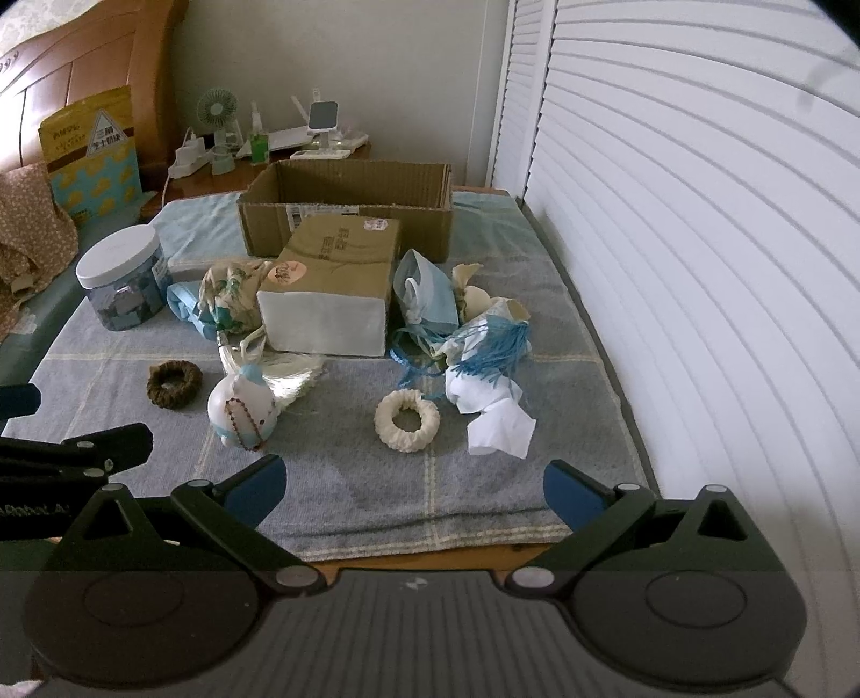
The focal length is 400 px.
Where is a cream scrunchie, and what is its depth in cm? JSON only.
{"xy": [407, 442], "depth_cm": 24.7}
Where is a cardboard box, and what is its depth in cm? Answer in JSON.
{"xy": [294, 190], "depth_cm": 47.4}
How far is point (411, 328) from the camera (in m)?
0.301
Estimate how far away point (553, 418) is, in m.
0.278
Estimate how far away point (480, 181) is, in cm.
103.2
